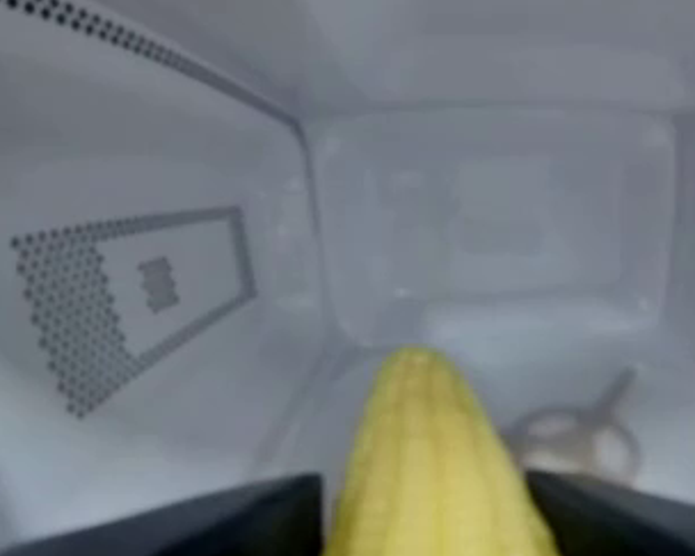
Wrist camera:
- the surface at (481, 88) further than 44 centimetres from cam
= No.
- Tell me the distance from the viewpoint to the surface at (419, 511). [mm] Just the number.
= 63
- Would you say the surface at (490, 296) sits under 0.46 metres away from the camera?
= Yes.
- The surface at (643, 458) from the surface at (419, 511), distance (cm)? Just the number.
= 11.9
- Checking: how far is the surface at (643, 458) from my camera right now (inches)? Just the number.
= 4.0
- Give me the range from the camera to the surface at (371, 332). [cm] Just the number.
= 25.5
